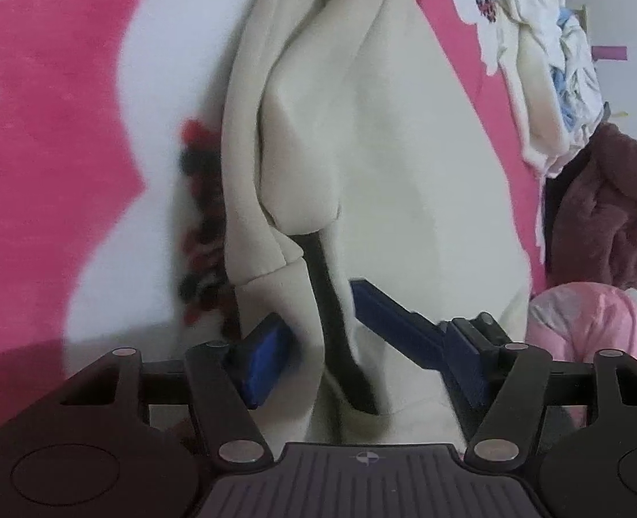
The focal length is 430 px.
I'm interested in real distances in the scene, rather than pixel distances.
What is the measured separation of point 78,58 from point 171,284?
0.273 feet

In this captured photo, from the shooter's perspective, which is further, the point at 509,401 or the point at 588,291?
the point at 588,291

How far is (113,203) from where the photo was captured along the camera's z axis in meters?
0.126

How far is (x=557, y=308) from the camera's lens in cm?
56.9

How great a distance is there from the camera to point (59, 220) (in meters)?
0.112

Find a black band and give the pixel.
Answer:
(335, 330)

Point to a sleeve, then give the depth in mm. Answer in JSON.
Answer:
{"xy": [304, 123], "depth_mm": 160}

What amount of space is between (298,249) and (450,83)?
0.584ft

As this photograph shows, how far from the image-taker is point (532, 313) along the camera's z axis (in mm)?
585

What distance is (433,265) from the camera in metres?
0.247

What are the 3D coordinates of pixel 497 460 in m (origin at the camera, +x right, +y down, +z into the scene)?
(0.027, 0.032, 0.058)

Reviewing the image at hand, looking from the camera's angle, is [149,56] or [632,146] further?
[632,146]

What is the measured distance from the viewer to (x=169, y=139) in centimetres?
13.9

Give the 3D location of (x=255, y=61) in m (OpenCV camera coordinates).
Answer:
(-0.025, -0.074, 0.151)

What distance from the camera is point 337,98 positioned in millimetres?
186

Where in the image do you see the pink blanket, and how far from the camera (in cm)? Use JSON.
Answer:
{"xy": [50, 135], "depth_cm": 10.4}

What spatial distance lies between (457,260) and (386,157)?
0.319ft

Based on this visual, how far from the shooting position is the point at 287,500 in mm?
54

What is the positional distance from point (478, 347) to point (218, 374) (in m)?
0.066
